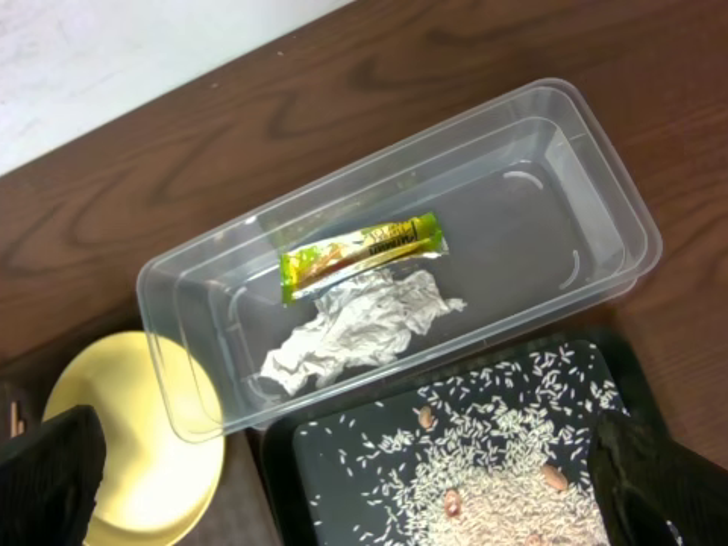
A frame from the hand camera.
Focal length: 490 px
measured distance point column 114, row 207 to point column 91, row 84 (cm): 11.8
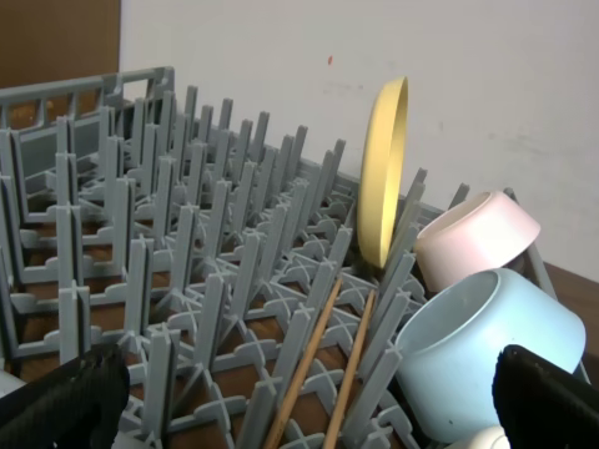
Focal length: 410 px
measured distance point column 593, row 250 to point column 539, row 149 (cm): 17.0
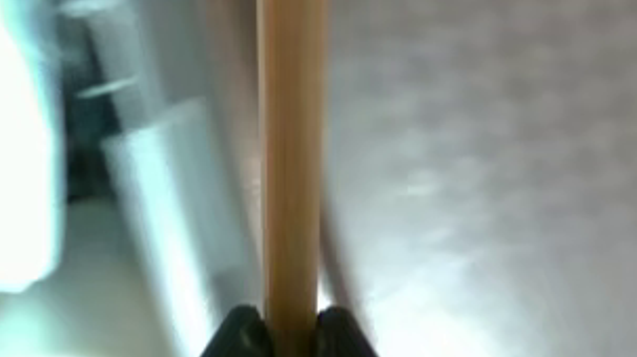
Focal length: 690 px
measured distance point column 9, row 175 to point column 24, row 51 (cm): 3.0
